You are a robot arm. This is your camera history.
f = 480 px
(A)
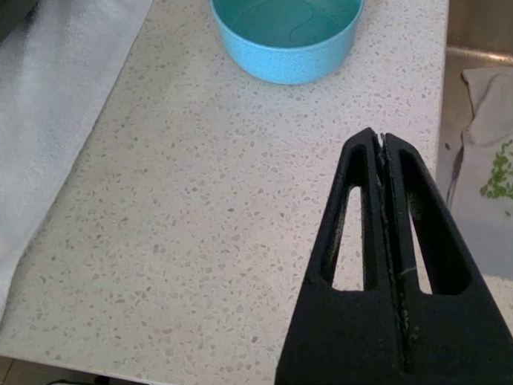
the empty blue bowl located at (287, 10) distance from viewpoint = 15.3 inches
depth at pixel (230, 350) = 11.6 inches
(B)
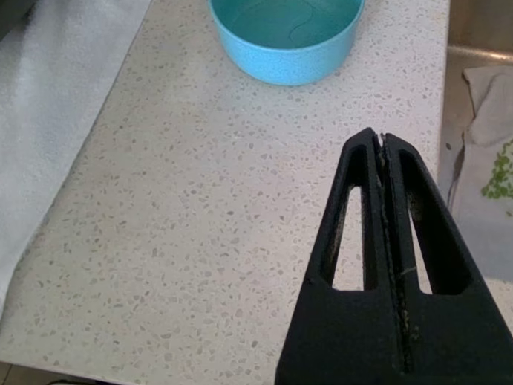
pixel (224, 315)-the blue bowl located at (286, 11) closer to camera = pixel (224, 315)
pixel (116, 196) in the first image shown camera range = 13.5 inches
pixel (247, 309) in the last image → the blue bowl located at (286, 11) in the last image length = 9.3 inches
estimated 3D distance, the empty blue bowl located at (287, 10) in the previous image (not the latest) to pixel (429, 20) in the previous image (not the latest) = 4.7 inches
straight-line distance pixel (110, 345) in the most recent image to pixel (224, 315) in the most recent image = 2.7 inches
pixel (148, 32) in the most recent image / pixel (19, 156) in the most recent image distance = 5.3 inches
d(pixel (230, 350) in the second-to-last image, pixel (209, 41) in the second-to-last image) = 9.4 inches
